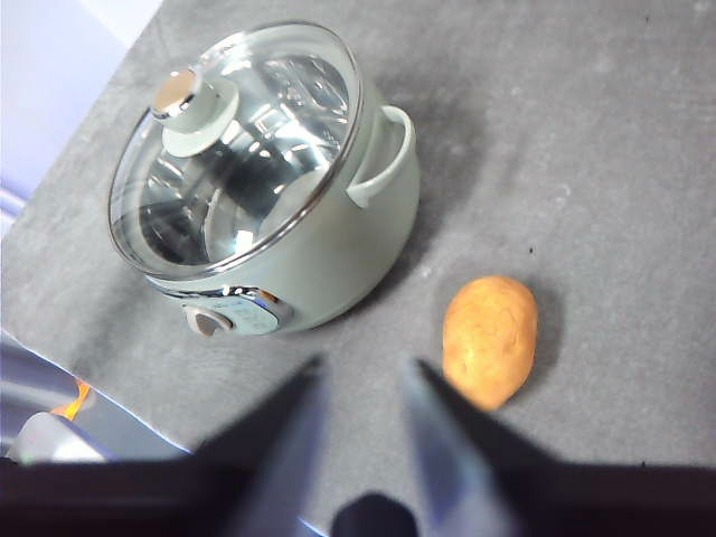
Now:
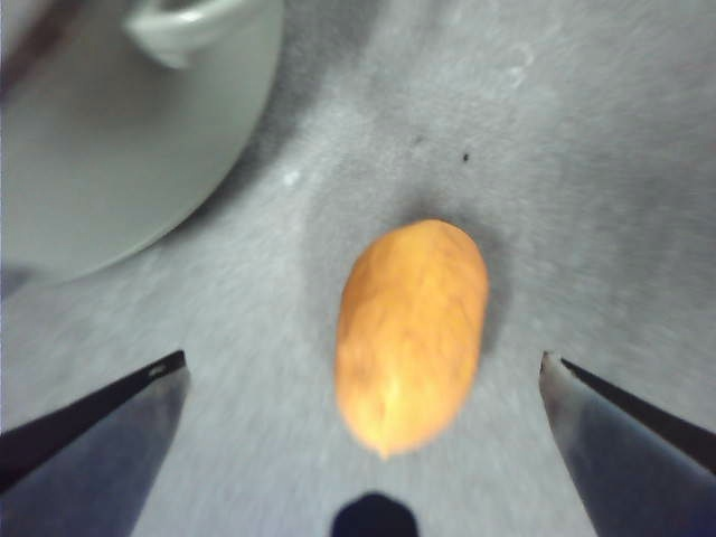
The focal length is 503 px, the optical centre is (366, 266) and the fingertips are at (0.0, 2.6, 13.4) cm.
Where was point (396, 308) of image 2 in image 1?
[470, 314]
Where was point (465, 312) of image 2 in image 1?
[511, 314]
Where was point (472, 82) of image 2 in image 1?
[533, 209]
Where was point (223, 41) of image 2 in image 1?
[385, 191]
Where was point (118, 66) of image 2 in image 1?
[340, 210]
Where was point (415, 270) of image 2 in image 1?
[481, 294]
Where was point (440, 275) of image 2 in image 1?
[496, 296]
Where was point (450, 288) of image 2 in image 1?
[502, 302]
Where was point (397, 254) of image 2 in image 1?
[472, 289]
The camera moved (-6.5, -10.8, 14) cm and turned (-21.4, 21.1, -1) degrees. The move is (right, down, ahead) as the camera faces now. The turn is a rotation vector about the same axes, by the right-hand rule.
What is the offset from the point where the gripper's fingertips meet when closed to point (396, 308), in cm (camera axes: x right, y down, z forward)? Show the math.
In image 1: (470, 314)
Lens distortion: small
With the camera's turn undone = (470, 314) rotated by (21.4, -21.1, 1) degrees = (282, 121)
Shift in y = 121 − 308 = -187 px
Pixels from centre = 121 − 266 = -145 px
Depth = (focal length × move down − pixels from centre × move ahead) ÷ shift = (503 × (-10.8) − (-145) × 14) ÷ (-187) = (-5432.4 − (-2030)) ÷ (-187) = -3402.4 ÷ (-187) = 18.2 cm
Right of the camera = (x − centre x) × depth ÷ focal length = (396 − 366) × 18.2 ÷ 503 = 1.1 cm
Down from the camera = (y − centre y) × depth ÷ focal length = (308 − 266) × 18.2 ÷ 503 = 1.5 cm
From the fingertips = (right, down, depth) − fingertips = (1.1, 1.5, 18.2) − (0.0, 2.6, 13.4) = (1.1, -1.1, 4.8) cm
If I closed now, would that point be between the fingertips? no
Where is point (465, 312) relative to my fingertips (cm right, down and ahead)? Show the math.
In image 1: (511, 314)
Lens distortion: small
With the camera's turn undone = (511, 314) rotated by (21.4, -21.1, 1) degrees = (322, 123)
Shift in y = 123 − 312 = -189 px
Pixels from centre = 123 − 266 = -143 px
Depth = (focal length × move down − pixels from centre × move ahead) ÷ shift = (503 × (-10.8) − (-143) × 14) ÷ (-189) = (-5432.4 − (-2002)) ÷ (-189) = -3430.4 ÷ (-189) = 18.2 cm
Right of the camera = (x − centre x) × depth ÷ focal length = (465 − 366) × 18.2 ÷ 503 = 3.6 cm
Down from the camera = (y − centre y) × depth ÷ focal length = (312 − 266) × 18.2 ÷ 503 = 1.7 cm
From the fingertips = (right, down, depth) − fingertips = (3.6, 1.7, 18.2) − (0.0, 2.6, 13.4) = (3.6, -0.9, 4.8) cm
If I closed now, would that point be between the fingertips? no
